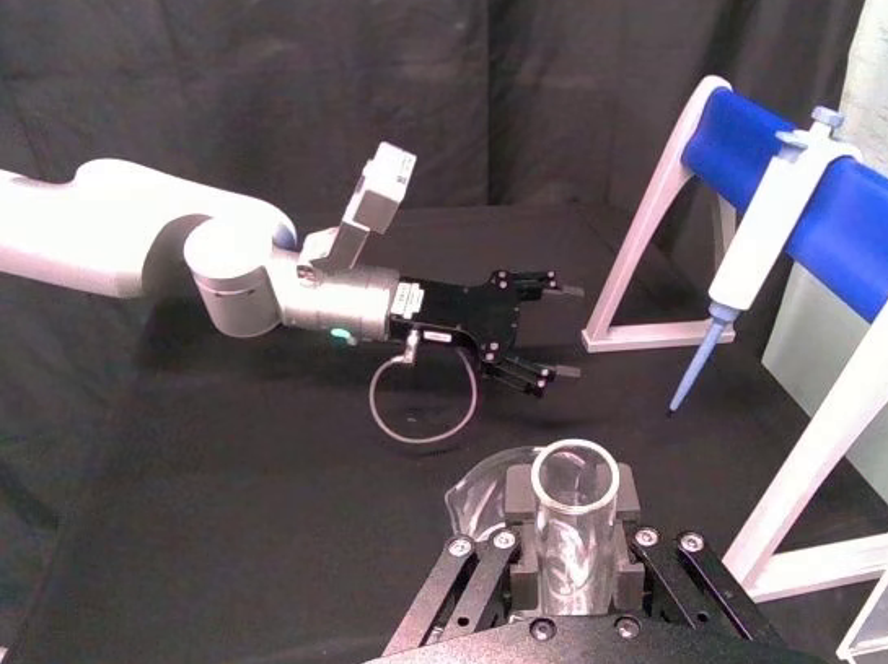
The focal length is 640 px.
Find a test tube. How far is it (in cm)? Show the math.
Position in the image: (589, 583)
Opposite edges: (536, 527), (613, 527)
Size in pixels = 613 − 536 = 77 px
Physical size ≈ 1.9 cm
Depth = focal length × physical size / size in pixels = 640 × 1.9 / 77 = 15.8 cm
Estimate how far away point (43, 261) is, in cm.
45.4
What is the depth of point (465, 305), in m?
0.497
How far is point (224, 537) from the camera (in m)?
0.439
